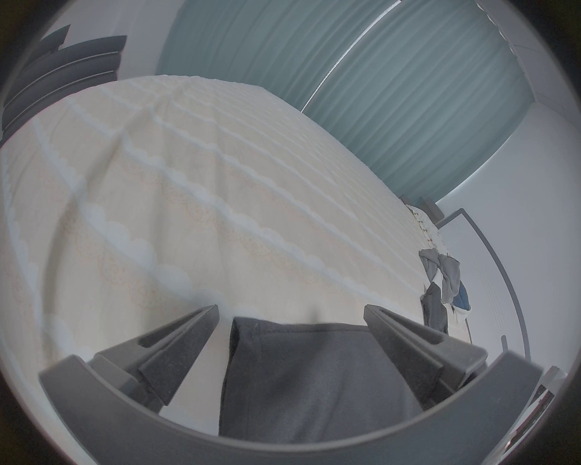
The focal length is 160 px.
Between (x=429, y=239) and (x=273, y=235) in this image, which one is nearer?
(x=273, y=235)

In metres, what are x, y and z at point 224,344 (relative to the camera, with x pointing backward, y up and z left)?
(-0.083, -0.071, 0.042)

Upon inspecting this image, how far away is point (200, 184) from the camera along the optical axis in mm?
140

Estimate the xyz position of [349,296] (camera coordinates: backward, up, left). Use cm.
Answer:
(-17.0, -7.5, -7.0)

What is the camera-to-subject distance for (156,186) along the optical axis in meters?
0.110

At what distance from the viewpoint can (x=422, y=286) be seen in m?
0.355

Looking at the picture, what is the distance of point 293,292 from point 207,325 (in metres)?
0.078

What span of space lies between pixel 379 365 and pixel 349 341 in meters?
0.064

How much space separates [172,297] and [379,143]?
1.598 meters

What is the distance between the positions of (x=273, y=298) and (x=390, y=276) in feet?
0.824

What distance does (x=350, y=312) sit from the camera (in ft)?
0.516

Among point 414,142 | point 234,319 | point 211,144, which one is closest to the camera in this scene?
point 234,319

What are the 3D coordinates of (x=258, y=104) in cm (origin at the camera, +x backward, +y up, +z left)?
(-45.3, 45.2, 10.7)

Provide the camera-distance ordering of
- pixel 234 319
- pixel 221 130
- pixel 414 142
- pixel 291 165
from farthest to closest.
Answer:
pixel 414 142, pixel 291 165, pixel 221 130, pixel 234 319

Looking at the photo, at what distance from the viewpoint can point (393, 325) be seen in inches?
2.39

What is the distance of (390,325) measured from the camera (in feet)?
0.203

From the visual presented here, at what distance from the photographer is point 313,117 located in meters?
1.117

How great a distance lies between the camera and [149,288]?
74mm

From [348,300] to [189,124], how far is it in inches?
12.81

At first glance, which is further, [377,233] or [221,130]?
[377,233]

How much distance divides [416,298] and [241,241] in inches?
15.84

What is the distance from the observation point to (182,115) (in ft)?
0.611

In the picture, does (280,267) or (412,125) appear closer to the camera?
(280,267)
